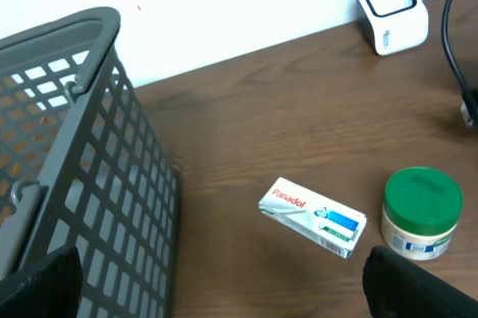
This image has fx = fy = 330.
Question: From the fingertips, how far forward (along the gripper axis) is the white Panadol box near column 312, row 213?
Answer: 24.6cm

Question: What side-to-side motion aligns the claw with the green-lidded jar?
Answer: Right by 18.8cm

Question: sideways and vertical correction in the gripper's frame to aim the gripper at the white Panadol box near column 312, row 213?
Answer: Right by 10.7cm / down by 17.2cm

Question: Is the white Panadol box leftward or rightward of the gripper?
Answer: Right

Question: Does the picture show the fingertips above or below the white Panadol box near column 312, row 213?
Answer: Below

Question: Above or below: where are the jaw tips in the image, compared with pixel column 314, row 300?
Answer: Above

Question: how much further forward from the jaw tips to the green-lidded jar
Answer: 18.4cm

